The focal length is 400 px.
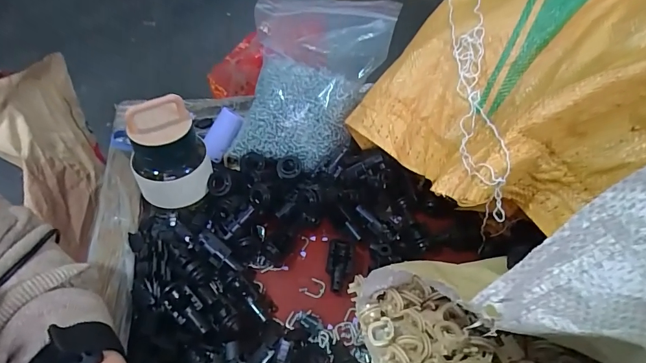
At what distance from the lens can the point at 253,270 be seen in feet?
1.307

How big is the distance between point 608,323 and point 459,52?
0.260m

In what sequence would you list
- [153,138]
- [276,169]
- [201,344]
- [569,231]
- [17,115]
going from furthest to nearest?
[17,115] → [276,169] → [153,138] → [201,344] → [569,231]

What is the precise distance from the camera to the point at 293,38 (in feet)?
1.499

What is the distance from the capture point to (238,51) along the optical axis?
0.773 meters

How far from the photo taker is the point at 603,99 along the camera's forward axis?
30.4 centimetres

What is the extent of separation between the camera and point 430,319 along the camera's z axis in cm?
34.7

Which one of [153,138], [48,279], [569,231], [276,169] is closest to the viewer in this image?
[569,231]

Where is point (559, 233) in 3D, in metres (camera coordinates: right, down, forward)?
(0.124, 0.028, 0.214)

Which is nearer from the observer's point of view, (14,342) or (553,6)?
(14,342)

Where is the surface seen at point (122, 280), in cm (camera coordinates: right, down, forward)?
(-18.9, 9.3, 36.5)

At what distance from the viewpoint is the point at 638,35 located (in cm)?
33.2

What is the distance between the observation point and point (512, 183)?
36.1 centimetres

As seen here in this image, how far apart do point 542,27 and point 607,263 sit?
242 mm

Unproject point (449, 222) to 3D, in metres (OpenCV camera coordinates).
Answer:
(0.139, 0.046, 0.445)

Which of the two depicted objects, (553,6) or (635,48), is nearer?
(635,48)

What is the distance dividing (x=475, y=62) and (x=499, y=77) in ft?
0.084

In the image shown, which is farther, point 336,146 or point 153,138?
point 336,146

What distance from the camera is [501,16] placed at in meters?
0.380

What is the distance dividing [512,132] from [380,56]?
0.195 meters

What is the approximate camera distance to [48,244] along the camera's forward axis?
28.4cm

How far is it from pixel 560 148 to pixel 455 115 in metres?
0.101

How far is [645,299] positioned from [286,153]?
1.081 ft
